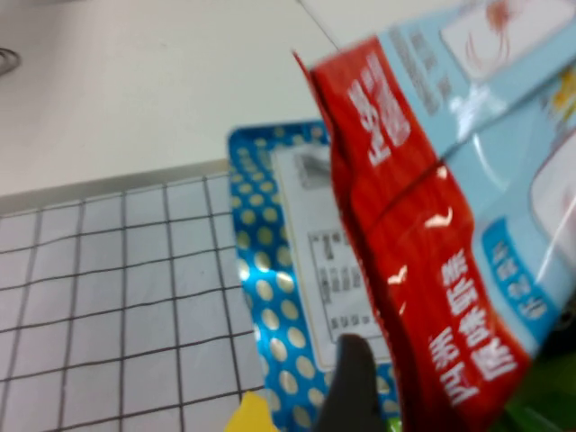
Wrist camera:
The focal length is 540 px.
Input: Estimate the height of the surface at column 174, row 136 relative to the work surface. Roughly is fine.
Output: 0 mm.
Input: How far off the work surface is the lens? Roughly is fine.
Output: 344 mm.
